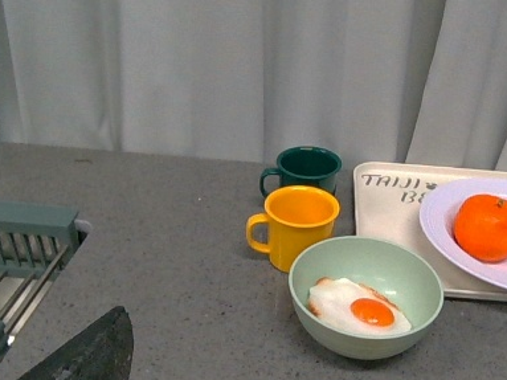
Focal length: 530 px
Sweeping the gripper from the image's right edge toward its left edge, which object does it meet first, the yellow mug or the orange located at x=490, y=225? the orange
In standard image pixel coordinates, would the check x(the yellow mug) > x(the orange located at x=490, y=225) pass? no
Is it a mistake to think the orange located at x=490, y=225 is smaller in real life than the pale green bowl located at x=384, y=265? no
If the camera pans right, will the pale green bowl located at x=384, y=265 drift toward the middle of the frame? yes
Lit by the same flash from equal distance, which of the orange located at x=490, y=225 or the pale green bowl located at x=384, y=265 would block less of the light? the orange
